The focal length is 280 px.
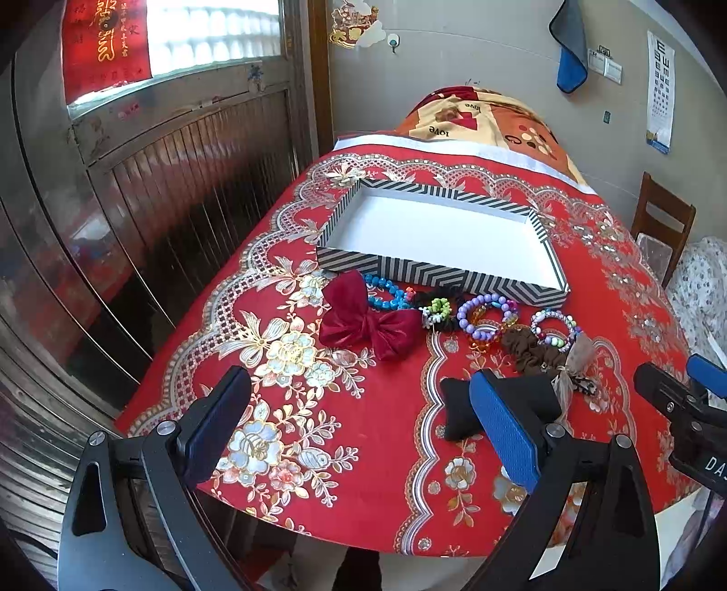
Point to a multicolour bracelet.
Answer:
(554, 328)

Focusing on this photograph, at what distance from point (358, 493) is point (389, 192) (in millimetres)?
465

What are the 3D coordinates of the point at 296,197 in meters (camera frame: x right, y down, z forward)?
(-0.123, -0.194, 0.513)

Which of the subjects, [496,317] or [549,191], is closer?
[496,317]

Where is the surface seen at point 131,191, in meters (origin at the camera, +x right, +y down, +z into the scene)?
(-0.324, -0.151, 0.277)

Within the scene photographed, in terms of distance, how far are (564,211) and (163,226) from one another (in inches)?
31.30

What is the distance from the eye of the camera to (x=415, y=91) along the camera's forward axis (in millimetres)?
734

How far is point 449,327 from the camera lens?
11.20 inches

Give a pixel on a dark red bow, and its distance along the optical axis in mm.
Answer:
(367, 324), 276 mm

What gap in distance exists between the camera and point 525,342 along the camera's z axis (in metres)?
0.25

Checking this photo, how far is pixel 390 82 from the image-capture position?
72.9 cm

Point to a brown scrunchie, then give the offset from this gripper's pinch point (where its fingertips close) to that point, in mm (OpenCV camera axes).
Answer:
(532, 353), offset (181, 23, 119)

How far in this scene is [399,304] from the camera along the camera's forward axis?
30.6 cm

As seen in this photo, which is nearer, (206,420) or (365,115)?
(206,420)

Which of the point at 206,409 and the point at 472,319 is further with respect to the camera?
the point at 472,319

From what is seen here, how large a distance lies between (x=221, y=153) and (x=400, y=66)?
65.5cm

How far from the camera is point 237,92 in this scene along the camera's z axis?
1.403ft

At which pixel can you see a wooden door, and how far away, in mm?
(159, 192), 335 mm

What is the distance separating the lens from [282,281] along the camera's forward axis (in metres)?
0.35

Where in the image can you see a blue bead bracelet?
(385, 292)

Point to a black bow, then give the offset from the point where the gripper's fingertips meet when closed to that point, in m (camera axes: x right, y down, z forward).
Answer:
(460, 413), offset (0.083, 0.061, 0.078)

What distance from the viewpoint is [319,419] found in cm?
23.0

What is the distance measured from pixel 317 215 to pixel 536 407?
421 mm
